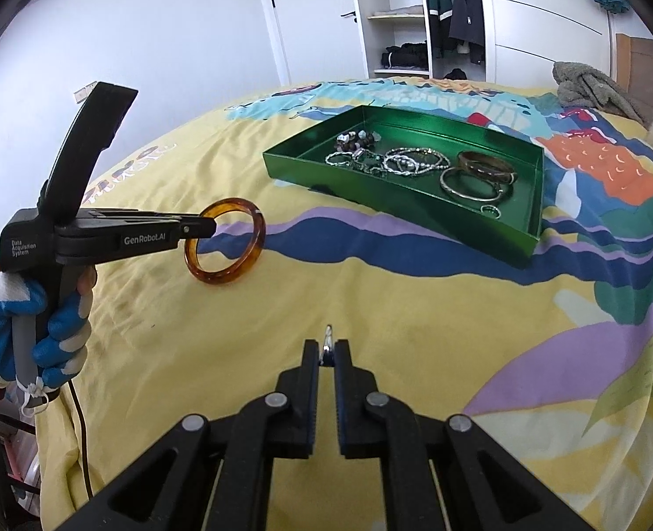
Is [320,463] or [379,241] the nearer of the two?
[320,463]

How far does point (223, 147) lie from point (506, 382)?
0.531 meters

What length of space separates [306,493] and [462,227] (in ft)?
0.677

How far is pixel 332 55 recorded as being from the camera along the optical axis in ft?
5.849

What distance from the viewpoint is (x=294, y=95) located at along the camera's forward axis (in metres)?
0.747

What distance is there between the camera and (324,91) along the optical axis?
697mm

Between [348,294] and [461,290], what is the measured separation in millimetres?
79

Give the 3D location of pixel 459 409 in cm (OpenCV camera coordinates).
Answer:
(7.0, 7.5, 11.4)

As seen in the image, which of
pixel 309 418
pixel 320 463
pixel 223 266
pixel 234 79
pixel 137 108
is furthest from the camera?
pixel 234 79

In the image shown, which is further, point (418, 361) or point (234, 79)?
point (234, 79)

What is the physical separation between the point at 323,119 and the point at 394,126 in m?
0.146

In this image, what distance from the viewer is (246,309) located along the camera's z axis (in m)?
0.188

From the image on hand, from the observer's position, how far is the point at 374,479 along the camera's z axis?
0.327ft

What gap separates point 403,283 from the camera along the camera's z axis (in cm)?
18.1

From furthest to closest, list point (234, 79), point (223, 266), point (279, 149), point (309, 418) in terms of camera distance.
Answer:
1. point (234, 79)
2. point (279, 149)
3. point (223, 266)
4. point (309, 418)

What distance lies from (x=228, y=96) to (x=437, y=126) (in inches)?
83.50

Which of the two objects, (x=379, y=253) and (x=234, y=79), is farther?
(x=234, y=79)

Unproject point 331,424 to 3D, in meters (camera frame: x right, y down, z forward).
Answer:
(0.003, 0.084, 0.125)

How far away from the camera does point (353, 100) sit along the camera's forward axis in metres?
0.554

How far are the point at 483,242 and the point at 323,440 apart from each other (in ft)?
0.579

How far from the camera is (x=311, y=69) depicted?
196.9cm

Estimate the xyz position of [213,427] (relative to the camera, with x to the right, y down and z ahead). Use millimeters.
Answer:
(-35, 49, 67)

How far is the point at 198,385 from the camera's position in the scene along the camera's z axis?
5.95 inches
